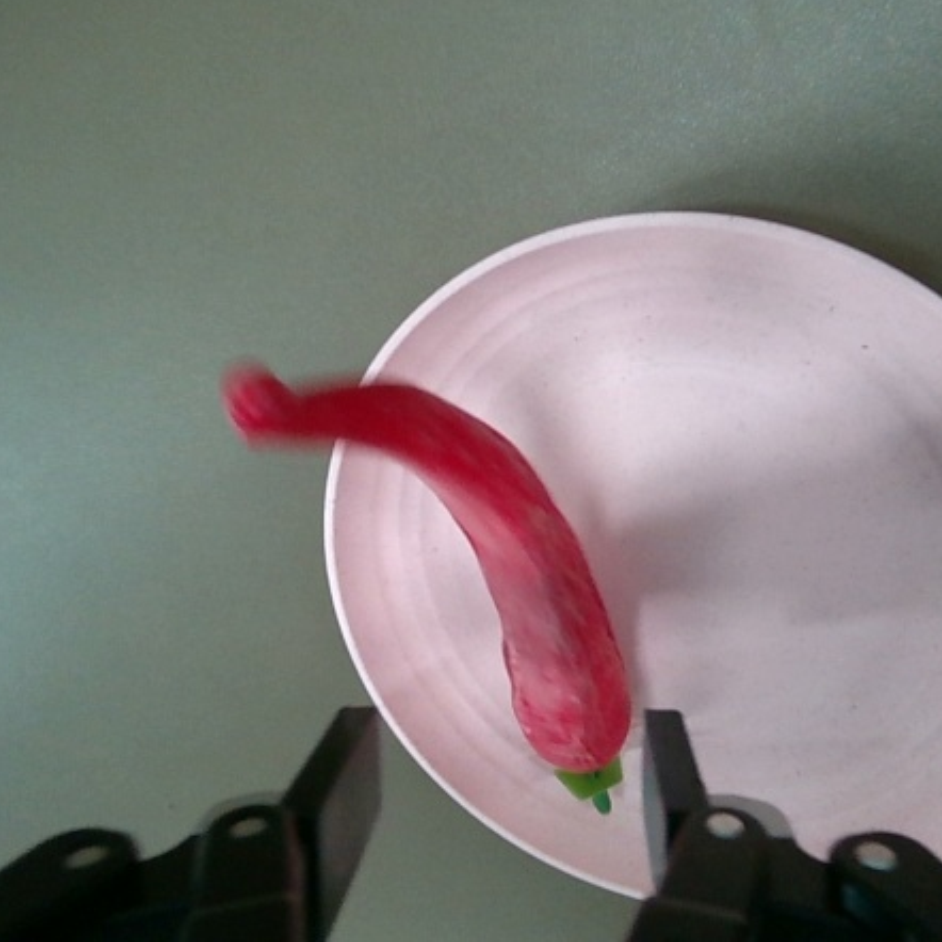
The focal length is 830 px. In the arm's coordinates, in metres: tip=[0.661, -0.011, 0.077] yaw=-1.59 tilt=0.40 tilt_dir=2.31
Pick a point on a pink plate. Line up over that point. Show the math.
Pink plate: pixel (832, 516)
Where the gripper would land: (585, 602)
Gap right in the picture ≈ 0.060 m
Gap up in the picture ≈ 0.023 m
Picture right, in the arm's axes = (cos(yaw), sin(yaw)) = (cos(-1.59), sin(-1.59)) = (-0.019, -1.000)
Picture up, in the arm's axes = (-sin(yaw), cos(yaw)) = (1.000, -0.019)
Move = gap right × picture right + gap up × picture up = 0.060 × (-0.019, -1.000) + 0.023 × (1.000, -0.019) = (0.022, -0.060) m
New position = tip + move = (0.661, -0.011) + (0.022, -0.060) = (0.683, -0.071) m
Length of the move = √(0.022² + (-0.060)²) = 0.064 m
Lined up before moving (within 0.02 m)? 0.064 ≥ 0.02, so no
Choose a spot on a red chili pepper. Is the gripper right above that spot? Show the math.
Red chili pepper: pixel (491, 538)
Where the gripper would land: (585, 602)
Gap right in the picture ≈ -0.018 m
Gap up in the picture ≈ 0.026 m
Picture right, in the arm's axes = (cos(yaw), sin(yaw)) = (cos(-1.59), sin(-1.59)) = (-0.019, -1.000)
Picture up, in the arm's axes = (-sin(yaw), cos(yaw)) = (1.000, -0.019)
Move = gap right × picture right + gap up × picture up = -0.018 × (-0.019, -1.000) + 0.026 × (1.000, -0.019) = (0.026, 0.018) m
New position = tip + move = (0.661, -0.011) + (0.026, 0.018) = (0.687, 0.007) m
Length of the move = √(0.026² + 0.018²) = 0.032 m
Lined up (within 0.02 m)? 0.032 ≥ 0.02, so no
